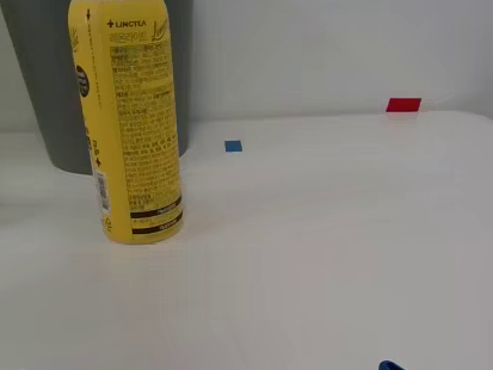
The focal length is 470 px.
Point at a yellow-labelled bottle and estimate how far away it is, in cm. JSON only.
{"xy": [119, 35], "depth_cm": 27.0}
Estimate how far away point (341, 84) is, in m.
0.60
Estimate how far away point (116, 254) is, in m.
0.34
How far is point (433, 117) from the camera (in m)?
0.60
